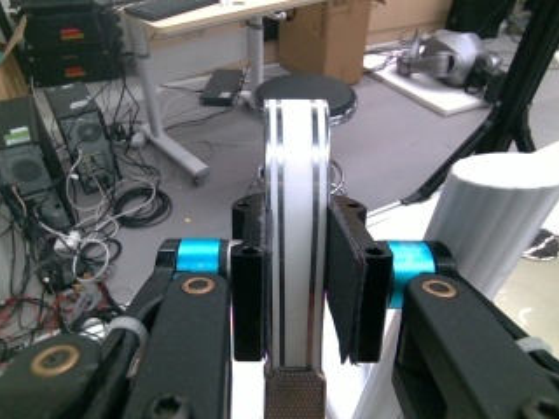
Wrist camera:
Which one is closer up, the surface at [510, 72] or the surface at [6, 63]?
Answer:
surface at [510, 72]
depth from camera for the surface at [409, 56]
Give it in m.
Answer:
2.41
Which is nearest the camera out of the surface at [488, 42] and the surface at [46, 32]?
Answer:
surface at [46, 32]
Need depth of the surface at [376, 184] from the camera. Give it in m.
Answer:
1.63
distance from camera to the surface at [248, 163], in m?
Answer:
1.70
